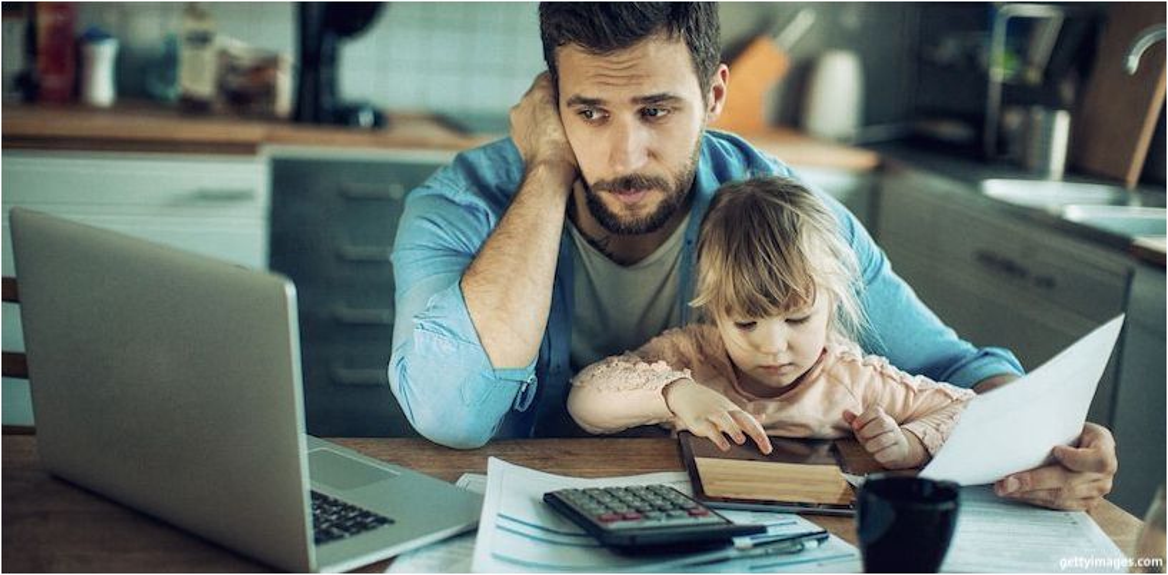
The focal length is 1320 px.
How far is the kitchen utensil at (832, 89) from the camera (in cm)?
376.2
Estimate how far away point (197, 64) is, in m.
3.322
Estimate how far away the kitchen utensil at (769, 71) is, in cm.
368.9
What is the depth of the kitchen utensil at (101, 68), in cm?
330.9
